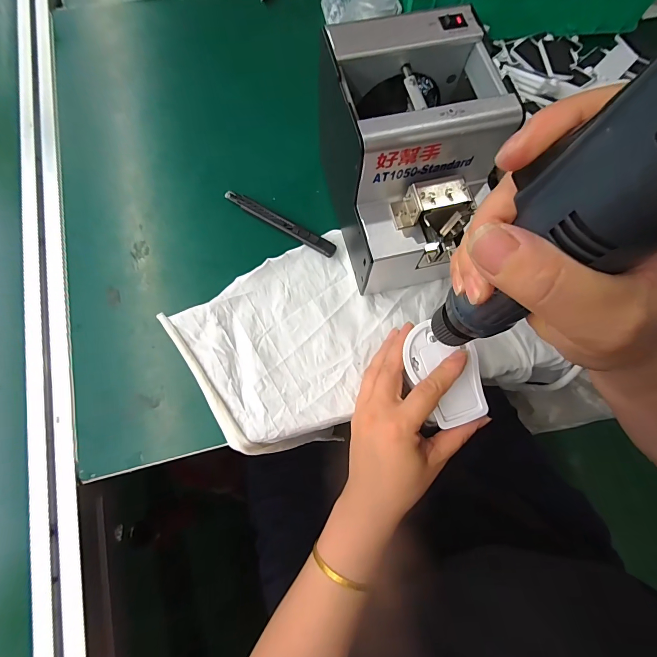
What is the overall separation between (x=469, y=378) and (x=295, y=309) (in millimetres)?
177

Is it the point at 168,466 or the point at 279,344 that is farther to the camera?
the point at 168,466

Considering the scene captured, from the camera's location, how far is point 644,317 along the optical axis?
124 mm

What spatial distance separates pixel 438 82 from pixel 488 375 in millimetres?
272

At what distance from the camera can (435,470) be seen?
0.285 meters

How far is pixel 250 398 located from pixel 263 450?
0.058 meters

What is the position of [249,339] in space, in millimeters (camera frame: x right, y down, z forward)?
(-78, 11, 351)

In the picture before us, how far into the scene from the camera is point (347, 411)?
338mm

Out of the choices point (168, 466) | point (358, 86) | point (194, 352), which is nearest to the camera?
point (358, 86)

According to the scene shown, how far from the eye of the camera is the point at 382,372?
1.006 feet

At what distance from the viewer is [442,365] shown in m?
0.290

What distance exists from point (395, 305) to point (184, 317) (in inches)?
8.30

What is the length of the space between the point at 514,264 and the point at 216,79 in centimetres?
73.4

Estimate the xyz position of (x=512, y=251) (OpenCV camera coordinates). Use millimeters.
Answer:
(66, -27, 127)

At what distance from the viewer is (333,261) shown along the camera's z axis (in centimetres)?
38.1

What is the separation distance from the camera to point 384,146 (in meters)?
0.256

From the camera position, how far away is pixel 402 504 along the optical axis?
27.8 centimetres

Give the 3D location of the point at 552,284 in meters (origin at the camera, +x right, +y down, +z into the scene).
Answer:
(0.078, -0.015, 0.124)

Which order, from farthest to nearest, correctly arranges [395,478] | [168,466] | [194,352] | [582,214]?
[168,466]
[194,352]
[395,478]
[582,214]

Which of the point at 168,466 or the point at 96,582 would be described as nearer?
the point at 96,582

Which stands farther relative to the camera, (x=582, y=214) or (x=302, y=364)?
(x=302, y=364)

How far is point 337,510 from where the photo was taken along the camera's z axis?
1.014 ft

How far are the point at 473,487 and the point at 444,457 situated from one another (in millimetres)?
212
